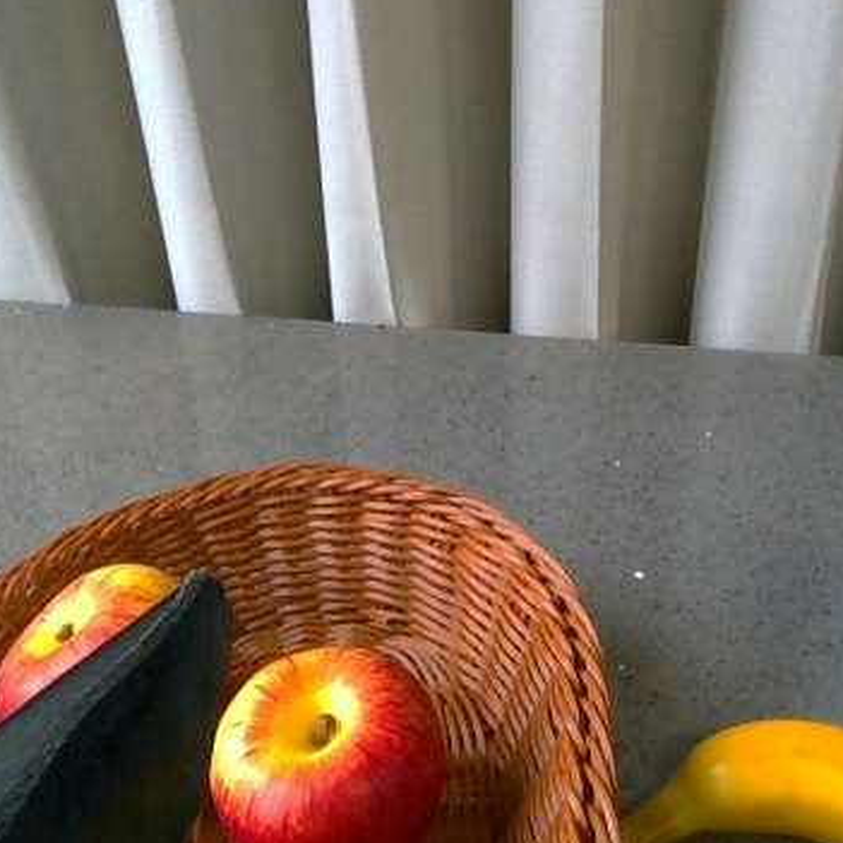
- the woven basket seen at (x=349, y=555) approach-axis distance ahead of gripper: 24.9cm
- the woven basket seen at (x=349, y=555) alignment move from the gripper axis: left by 8.3cm, down by 19.4cm
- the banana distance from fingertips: 27.1cm
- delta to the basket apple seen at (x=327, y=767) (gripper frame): left by 6.4cm, down by 15.8cm, forward by 10.8cm
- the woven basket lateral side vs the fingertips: left
